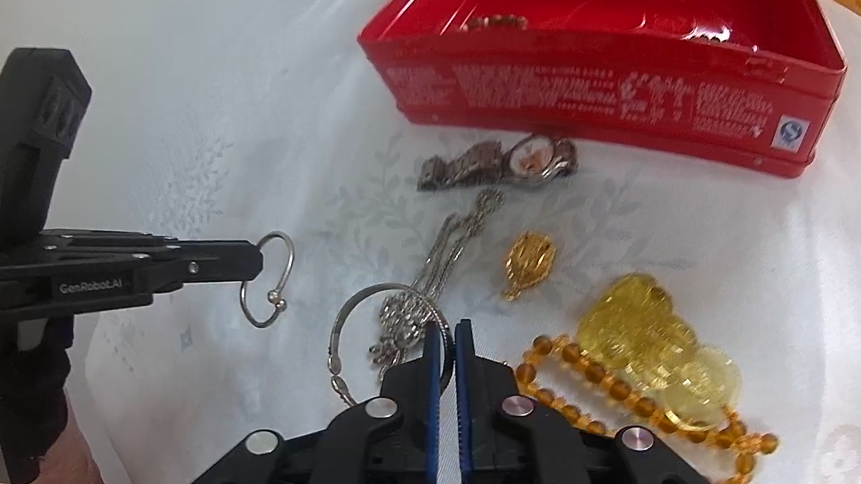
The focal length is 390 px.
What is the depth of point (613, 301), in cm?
14.4
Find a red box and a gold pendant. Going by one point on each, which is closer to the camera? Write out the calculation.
Red box: pixel (622, 12), depth ~ 22.8 cm
Gold pendant: pixel (531, 256), depth ~ 16.3 cm
Comparison: 16.3 < 22.8
Closer: gold pendant
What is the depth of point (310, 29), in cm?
42.5
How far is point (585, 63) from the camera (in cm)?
14.5
